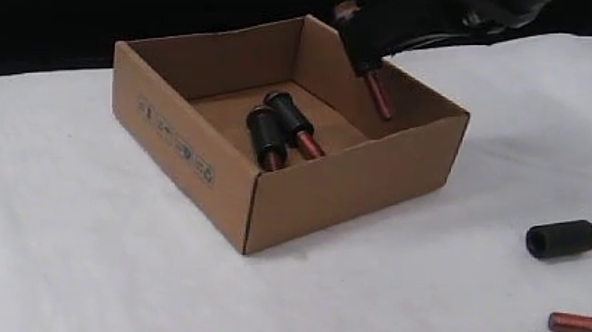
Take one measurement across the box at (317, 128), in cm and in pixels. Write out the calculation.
Physical span ≈ 17.4 cm
Opposite edges: (149, 152), (463, 109)
Apparent span = √((463 - 149)² + (152 - 109)²) = 317 px
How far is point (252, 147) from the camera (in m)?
0.427
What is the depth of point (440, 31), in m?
0.362
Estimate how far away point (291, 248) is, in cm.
35.7
